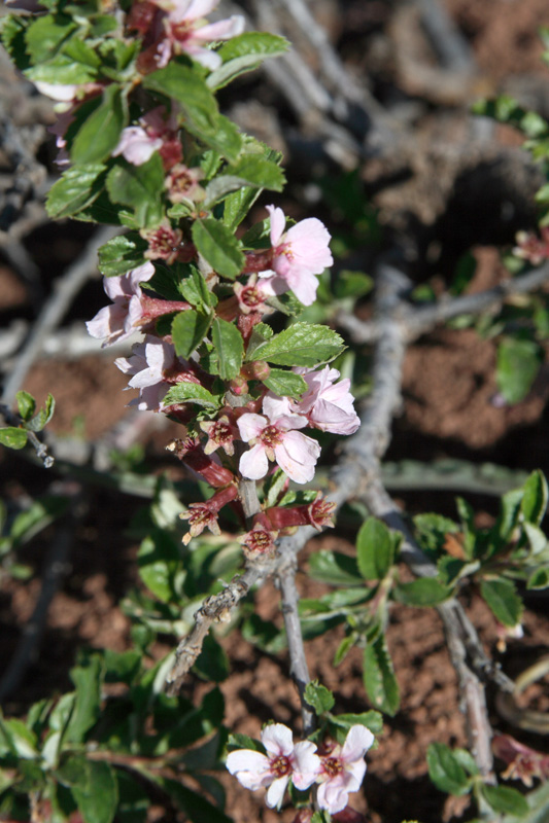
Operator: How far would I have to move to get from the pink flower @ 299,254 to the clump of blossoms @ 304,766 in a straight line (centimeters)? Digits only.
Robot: 8.0
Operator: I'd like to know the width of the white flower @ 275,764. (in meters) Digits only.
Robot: 0.015
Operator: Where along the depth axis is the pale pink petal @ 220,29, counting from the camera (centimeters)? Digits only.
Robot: 14.0
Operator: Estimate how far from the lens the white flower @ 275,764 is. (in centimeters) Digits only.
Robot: 16.0
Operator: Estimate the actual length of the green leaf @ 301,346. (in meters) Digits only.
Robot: 0.015
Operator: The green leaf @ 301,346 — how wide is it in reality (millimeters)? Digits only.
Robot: 7
